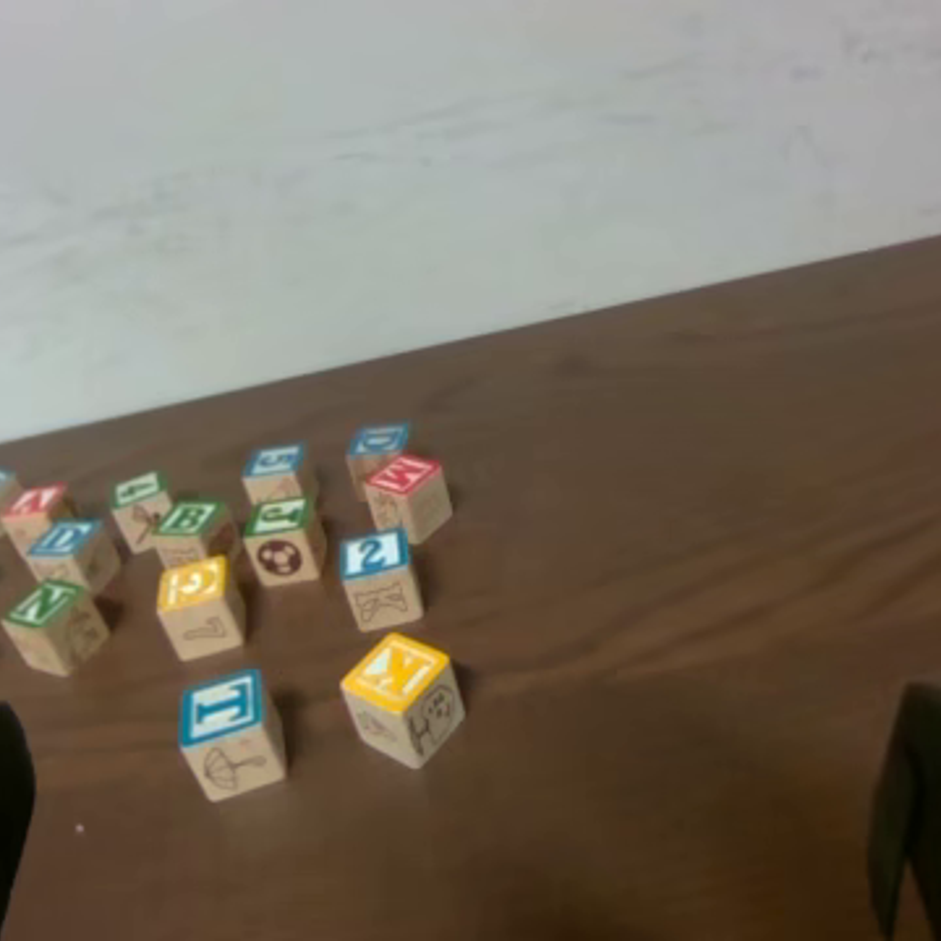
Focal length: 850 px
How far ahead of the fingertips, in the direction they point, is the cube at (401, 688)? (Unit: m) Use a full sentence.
To be level with the cube at (401, 688), the gripper must still advance 0.164 m.
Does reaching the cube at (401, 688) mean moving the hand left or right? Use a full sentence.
To bring the tool in line with the cube at (401, 688), nudge it left.
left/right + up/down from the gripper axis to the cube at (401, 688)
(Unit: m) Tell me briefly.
Move 0.015 m left and 0.121 m down.
